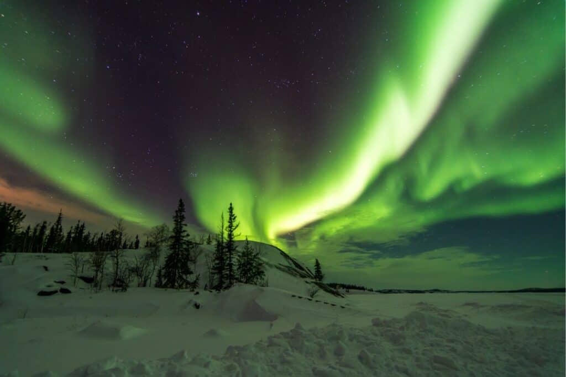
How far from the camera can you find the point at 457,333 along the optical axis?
8141mm

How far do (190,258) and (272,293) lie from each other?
91.2ft

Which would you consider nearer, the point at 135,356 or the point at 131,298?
the point at 135,356

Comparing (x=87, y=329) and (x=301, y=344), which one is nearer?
(x=301, y=344)

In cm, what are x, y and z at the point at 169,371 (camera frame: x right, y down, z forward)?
(-249, 403, 512)

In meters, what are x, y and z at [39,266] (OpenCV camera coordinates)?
(-30.43, 9.81, 29.16)

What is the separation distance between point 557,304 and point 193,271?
141 feet

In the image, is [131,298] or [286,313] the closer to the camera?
[286,313]

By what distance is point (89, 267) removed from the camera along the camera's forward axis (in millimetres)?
33125

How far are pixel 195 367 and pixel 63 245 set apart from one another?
98.7m

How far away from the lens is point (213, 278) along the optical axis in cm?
3853

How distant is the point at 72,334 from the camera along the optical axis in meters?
8.74

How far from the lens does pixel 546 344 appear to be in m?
7.07

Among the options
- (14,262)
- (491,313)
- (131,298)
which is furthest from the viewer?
(14,262)

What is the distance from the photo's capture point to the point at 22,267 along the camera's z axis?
27406 mm

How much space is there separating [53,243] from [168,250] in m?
59.7

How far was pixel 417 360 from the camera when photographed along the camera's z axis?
5773mm

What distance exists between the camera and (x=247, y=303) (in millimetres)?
16625

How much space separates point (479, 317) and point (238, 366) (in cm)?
1492

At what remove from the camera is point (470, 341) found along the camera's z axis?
24.0 ft

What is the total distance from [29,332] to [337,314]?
51.6ft

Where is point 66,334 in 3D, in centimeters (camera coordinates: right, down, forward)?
(-817, 551, 878)

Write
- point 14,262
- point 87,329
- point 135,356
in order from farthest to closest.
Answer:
point 14,262 → point 87,329 → point 135,356
